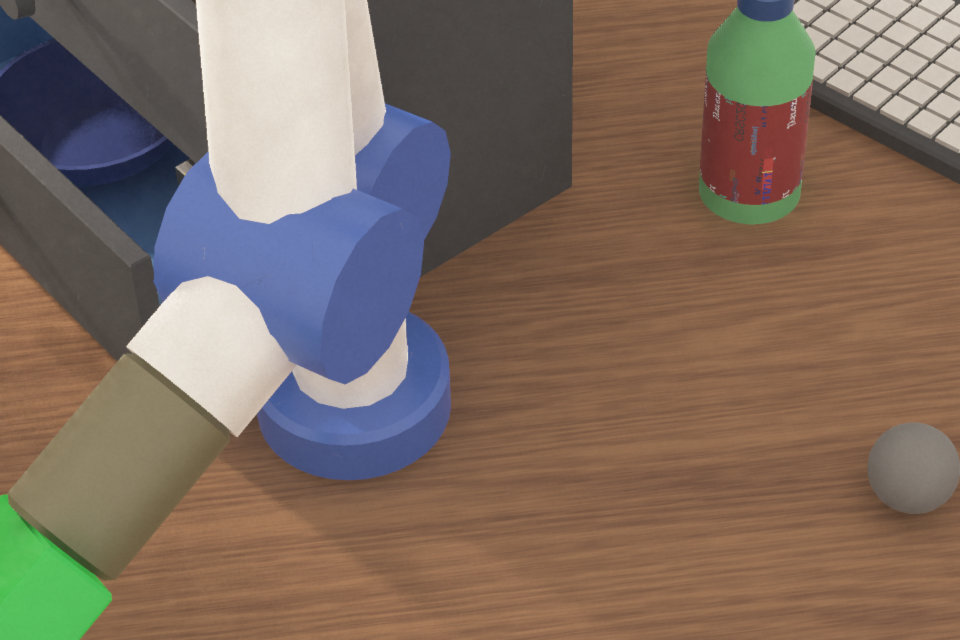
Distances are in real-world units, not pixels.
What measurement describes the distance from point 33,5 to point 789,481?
1.487 feet

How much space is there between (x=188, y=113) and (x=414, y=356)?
0.169 metres

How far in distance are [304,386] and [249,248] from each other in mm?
244

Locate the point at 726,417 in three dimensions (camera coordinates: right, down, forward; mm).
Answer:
(128, 50, 1177)

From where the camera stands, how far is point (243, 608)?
3.608 feet

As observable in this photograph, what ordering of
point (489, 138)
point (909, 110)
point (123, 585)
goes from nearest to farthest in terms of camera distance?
point (123, 585), point (489, 138), point (909, 110)

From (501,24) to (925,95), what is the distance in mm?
289

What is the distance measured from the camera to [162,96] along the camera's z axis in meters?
1.136

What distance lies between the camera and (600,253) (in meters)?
1.263

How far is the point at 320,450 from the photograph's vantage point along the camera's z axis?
113.5 cm

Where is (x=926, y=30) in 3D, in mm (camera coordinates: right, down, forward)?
(269, -174, 1369)

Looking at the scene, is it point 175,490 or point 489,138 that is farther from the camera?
point 489,138

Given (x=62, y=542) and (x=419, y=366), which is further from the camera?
(x=419, y=366)

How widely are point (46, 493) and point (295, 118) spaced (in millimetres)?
178

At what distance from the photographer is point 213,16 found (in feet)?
2.939

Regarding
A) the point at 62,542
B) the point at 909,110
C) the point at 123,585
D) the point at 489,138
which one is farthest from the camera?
the point at 909,110

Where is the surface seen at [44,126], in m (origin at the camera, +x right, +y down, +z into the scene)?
(-0.253, -0.112, 1.323)

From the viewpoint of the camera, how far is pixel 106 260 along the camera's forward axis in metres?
1.135

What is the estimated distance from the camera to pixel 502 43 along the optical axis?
1.185 m

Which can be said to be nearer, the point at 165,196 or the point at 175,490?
the point at 175,490

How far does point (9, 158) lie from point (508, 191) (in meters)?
0.273

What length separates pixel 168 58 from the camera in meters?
1.106

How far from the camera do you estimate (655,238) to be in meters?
1.270
